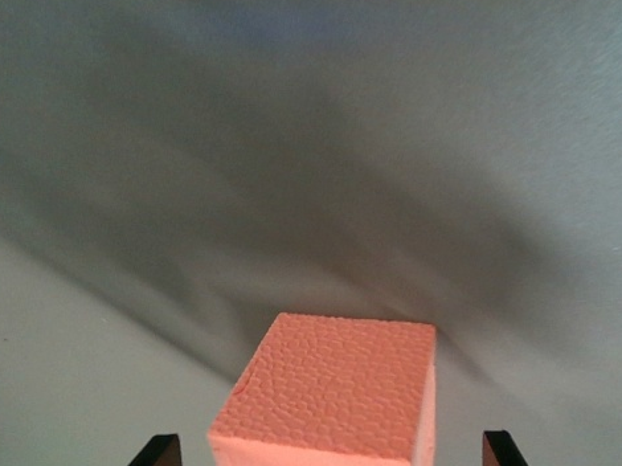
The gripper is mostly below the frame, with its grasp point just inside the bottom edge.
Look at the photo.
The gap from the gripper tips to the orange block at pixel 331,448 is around 3 centimetres.
